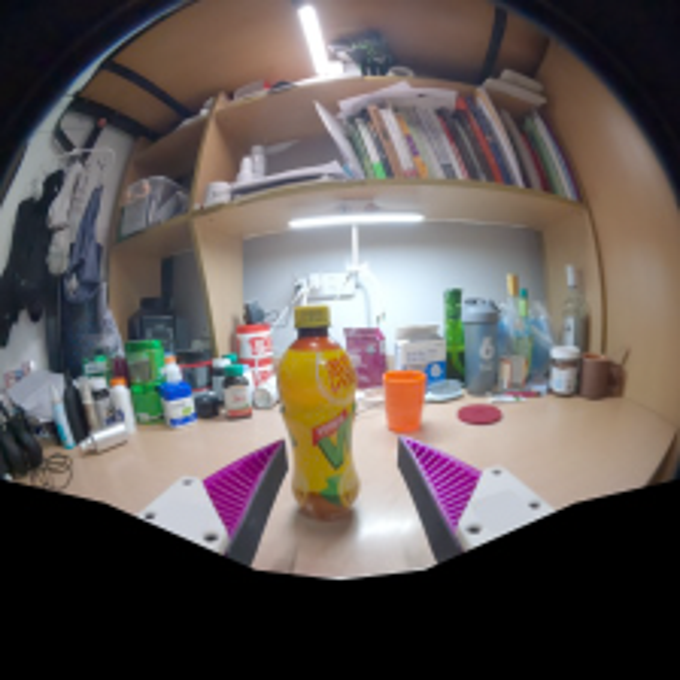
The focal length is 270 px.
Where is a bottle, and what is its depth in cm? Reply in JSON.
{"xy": [317, 411], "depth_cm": 19.8}
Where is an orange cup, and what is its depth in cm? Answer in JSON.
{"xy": [405, 396], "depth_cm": 40.9}
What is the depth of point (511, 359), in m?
0.509
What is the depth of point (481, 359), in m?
0.534
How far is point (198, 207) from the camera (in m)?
0.509
